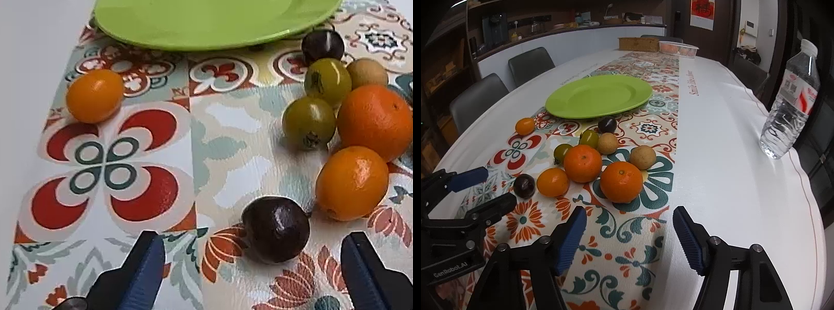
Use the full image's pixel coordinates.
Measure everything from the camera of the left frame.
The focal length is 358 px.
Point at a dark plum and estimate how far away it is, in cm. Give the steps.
Position in the image: (276, 230)
Edges: (243, 230), (310, 230)
Apparent span = 310 − 243 = 67 px
Physical span ≈ 2.7 cm
Distance = focal length × physical span ÷ apparent span = 358 × 2.7 ÷ 67 = 14.4 cm
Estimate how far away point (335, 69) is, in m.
0.199
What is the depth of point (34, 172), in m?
0.184
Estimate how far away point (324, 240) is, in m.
0.156
